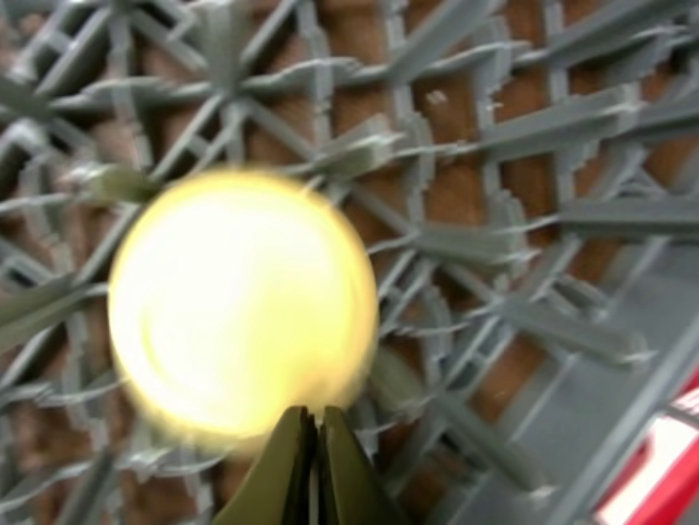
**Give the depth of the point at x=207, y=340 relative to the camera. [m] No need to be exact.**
0.10 m

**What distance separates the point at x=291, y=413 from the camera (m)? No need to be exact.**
0.09 m

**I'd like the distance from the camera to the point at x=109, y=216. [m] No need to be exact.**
0.19 m

